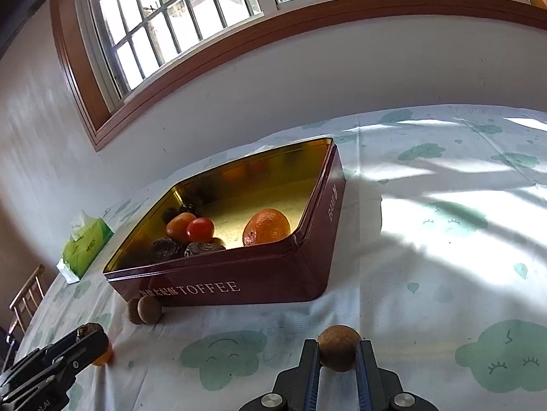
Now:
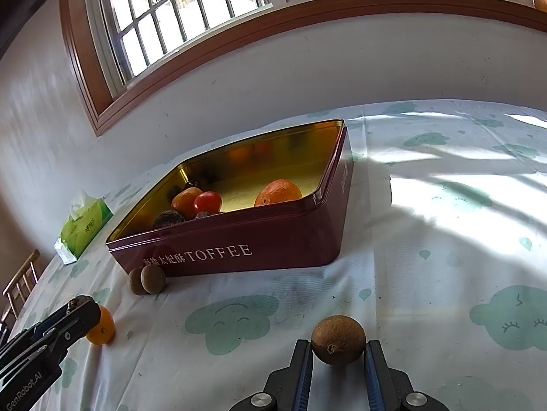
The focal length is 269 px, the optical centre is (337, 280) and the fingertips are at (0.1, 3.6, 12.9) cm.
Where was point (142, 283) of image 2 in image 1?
[139, 313]
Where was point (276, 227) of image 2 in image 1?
[261, 267]
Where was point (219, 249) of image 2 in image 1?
[208, 285]
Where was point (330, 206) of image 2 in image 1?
[315, 240]
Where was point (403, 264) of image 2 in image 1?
[389, 299]
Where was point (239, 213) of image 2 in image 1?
[225, 252]
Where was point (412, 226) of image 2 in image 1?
[401, 255]
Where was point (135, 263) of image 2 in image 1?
[132, 293]
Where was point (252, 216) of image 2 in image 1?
[237, 256]
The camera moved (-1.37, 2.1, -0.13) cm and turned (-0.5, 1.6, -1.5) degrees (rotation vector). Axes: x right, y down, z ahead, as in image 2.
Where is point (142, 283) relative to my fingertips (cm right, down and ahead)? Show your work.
In image 1: (139, 313)
Lens distortion: too large to triangulate
Depth ≈ 18.6 cm
Right of the camera ≈ -16.6 cm
Down from the camera ≈ 0.2 cm
Offset = (right, down, depth) - fingertips = (-16.6, 0.2, 18.6) - (0.1, 3.6, 12.9) = (-16.7, -3.4, 5.7) cm
Between the fingers? no
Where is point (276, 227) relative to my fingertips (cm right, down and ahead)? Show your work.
In image 1: (261, 267)
Lens distortion: small
Corrected for the turn = (261, 267) rotated by (0.5, -1.6, 1.5) degrees = (253, 262)
Shift in y = 262 - 227 = 35 px
Pixels from centre = 262 - 280 = -18 px
Depth = (focal length × move down - pixels from centre × move ahead) / shift = (269 × 2.1 - (-18) × (-0.13)) / 35 = (564.9 - 2.34) / 35 = 562.56 / 35 = 16.1 cm
Right of the camera ≈ -3.8 cm
Down from the camera ≈ -3.3 cm
Offset = (right, down, depth) - fingertips = (-3.8, -3.3, 16.1) - (0.1, 3.6, 12.9) = (-3.9, -6.9, 3.2) cm
Between the fingers? no
